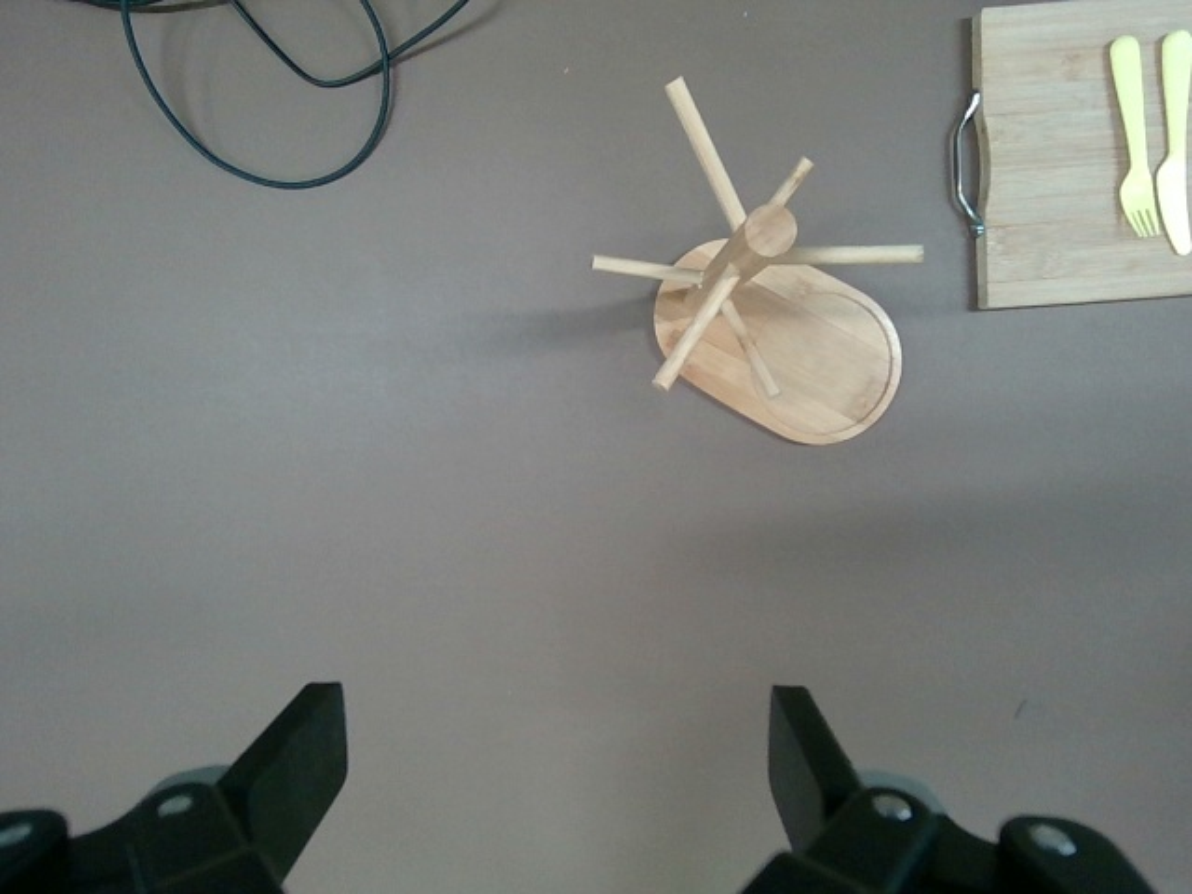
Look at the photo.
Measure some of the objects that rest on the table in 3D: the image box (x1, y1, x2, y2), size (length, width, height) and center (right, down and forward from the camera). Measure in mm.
1. wooden mug rack: [592, 78, 924, 443], [256, 173, 292], [130, -91, 476] mm

